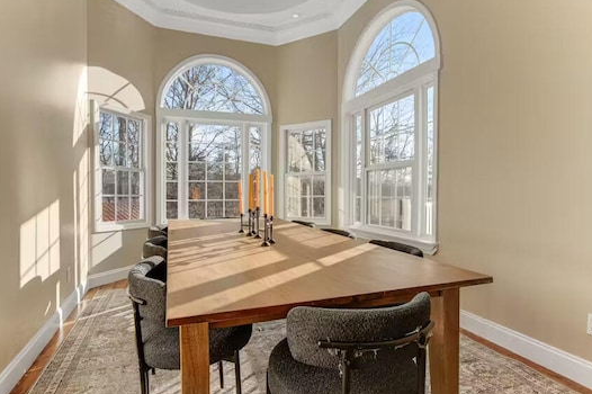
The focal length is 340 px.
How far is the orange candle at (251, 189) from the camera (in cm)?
230.0
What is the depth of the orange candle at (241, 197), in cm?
250.9
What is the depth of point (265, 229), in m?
2.15
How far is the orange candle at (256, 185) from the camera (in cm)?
230.5
